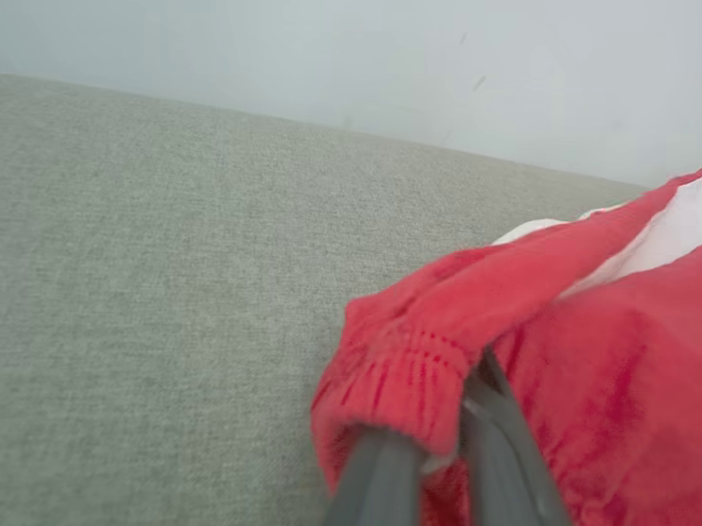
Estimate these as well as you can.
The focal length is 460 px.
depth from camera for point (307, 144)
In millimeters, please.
Approximately 255 mm.
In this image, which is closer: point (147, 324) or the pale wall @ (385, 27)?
Should be point (147, 324).
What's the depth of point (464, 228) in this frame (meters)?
It's about 0.219 m away.
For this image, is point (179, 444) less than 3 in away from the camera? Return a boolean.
False
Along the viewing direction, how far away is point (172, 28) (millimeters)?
Depth: 411 mm.
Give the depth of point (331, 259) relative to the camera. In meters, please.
0.177 m or so.
